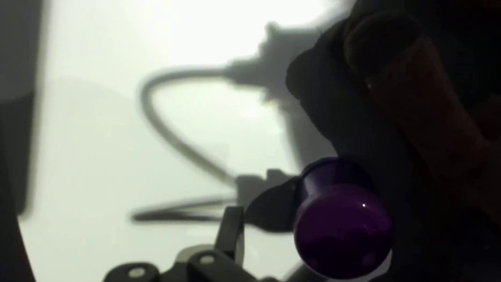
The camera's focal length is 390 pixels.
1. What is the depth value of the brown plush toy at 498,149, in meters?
Close to 0.170 m.
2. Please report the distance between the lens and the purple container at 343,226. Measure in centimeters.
Looks like 17.5 cm.
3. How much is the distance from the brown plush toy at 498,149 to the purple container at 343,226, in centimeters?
Roughly 7.5 cm.
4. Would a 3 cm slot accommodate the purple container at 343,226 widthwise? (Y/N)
N
